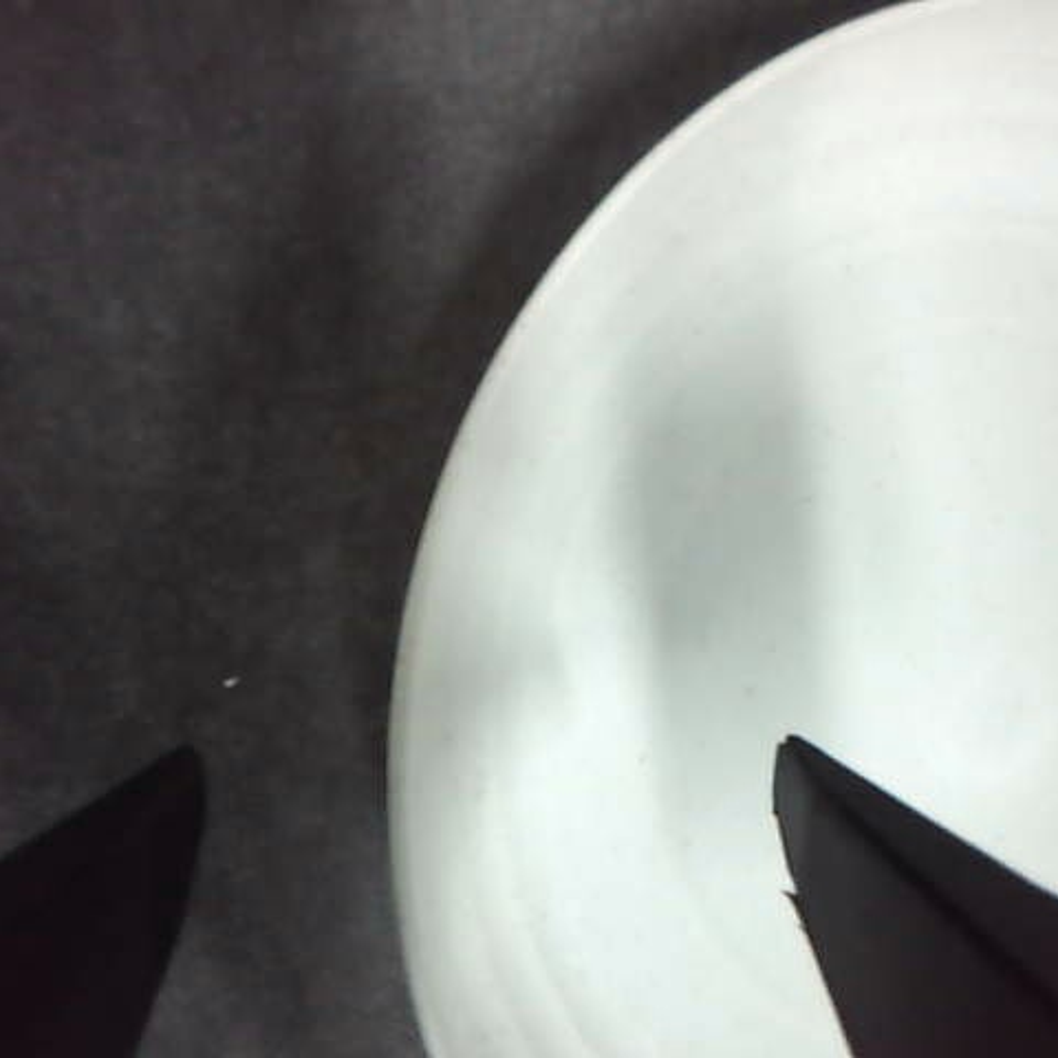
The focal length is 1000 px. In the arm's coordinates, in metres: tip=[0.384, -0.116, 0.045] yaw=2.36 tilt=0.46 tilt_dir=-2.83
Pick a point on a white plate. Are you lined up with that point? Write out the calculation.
White plate: pixel (807, 552)
Where the gripper would land: (491, 763)
Error right in the picture ≈ 0.052 m
Error up in the picture ≈ 0.027 m
Picture right, in the arm's axes = (cos(yaw), sin(yaw)) = (cos(2.36), sin(2.36)) = (-0.710, 0.704)
Picture up, in the arm's axes = (-sin(yaw), cos(yaw)) = (-0.704, -0.710)
Move = error right × picture right + error up × picture up = 0.052 × (-0.710, 0.704) + 0.027 × (-0.704, -0.710) = (-0.056, 0.017) m
Target = tip + move = (0.384, -0.116) + (-0.056, 0.017) = (0.328, -0.099) m
Length of the move = √((-0.056)² + 0.017²) = 0.059 m
Lined up (within 0.02 m)? 0.059 ≥ 0.02, so no
